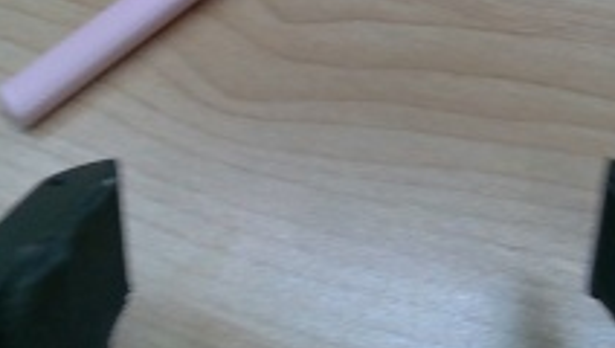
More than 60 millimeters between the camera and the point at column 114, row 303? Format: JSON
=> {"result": true}
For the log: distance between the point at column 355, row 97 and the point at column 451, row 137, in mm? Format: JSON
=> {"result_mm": 24}
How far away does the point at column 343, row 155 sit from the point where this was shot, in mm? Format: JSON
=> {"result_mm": 139}
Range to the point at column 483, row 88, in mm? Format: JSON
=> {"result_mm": 143}
